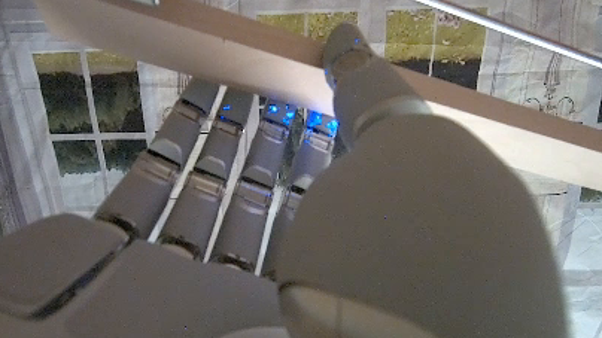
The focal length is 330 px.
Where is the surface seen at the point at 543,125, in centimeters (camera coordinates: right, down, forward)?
(10.4, -1.7, 15.8)

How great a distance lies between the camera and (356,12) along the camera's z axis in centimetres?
51.4

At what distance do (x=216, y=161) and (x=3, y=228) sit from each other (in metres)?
0.692

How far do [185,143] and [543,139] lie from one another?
0.151m

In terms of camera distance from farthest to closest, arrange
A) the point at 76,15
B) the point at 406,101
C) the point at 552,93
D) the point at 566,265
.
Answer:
the point at 566,265 > the point at 552,93 > the point at 76,15 > the point at 406,101

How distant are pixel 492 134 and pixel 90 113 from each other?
569mm

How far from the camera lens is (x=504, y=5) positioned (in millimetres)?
532

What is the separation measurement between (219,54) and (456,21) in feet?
1.661

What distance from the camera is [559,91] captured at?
0.568 meters

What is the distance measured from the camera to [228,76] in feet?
0.439

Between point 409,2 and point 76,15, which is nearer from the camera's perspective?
point 76,15

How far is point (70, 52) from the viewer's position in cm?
49.0

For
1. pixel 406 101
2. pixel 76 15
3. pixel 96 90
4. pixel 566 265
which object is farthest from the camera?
pixel 566 265

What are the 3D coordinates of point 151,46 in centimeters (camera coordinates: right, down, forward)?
(-5.9, -4.4, 12.5)

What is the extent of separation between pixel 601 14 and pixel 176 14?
2.192 ft

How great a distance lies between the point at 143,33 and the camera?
0.120m

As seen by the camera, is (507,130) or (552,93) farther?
(552,93)

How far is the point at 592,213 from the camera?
61.5 centimetres

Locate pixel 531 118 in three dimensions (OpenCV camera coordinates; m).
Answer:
(0.099, -0.020, 0.158)

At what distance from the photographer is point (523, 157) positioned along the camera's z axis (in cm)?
16.6

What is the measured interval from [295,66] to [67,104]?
0.544 meters

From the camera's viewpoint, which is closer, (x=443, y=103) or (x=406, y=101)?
(x=406, y=101)

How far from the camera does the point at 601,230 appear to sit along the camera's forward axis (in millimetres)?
622
